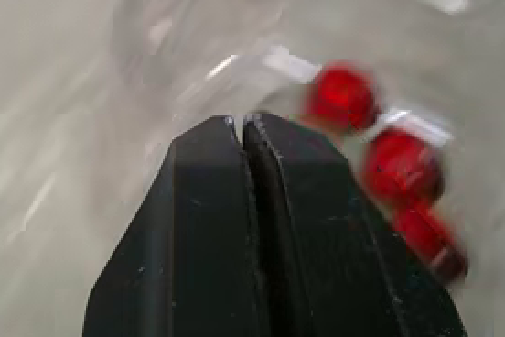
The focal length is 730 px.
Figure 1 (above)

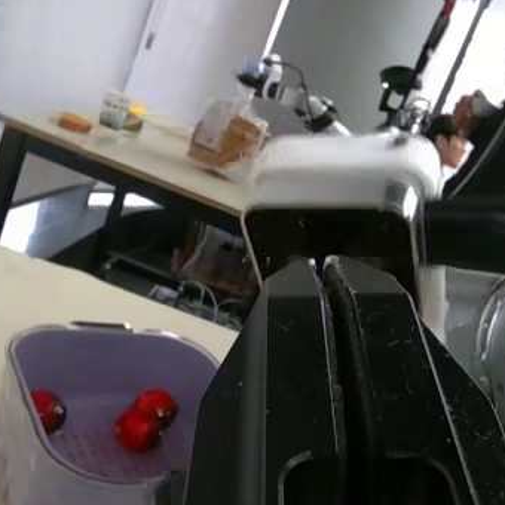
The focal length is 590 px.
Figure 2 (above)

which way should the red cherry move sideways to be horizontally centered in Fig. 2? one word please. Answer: Right
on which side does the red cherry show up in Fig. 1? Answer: Right
